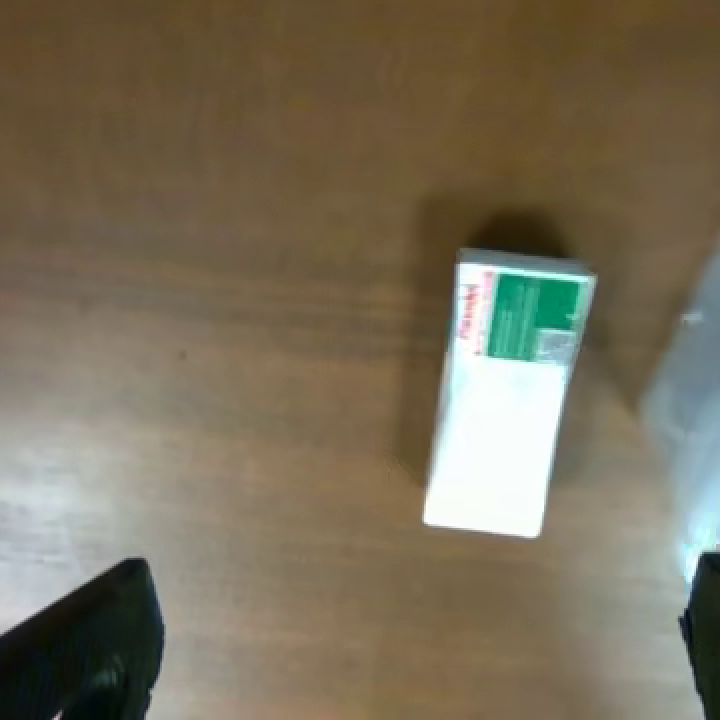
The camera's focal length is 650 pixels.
Tell the distance of the fingers tips to the green-and-white cardboard box at 523,297.
Options: 6.3 in | 29.1 in | 13.5 in | 2.9 in
Answer: 6.3 in
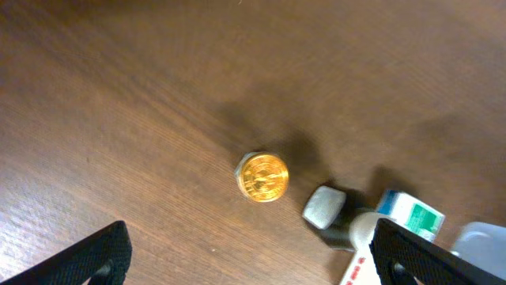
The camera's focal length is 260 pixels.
Tell the distance of the fingers tips to the green-and-white cardboard box at 412,213.
Options: 5.5 in | 8.6 in
Answer: 8.6 in
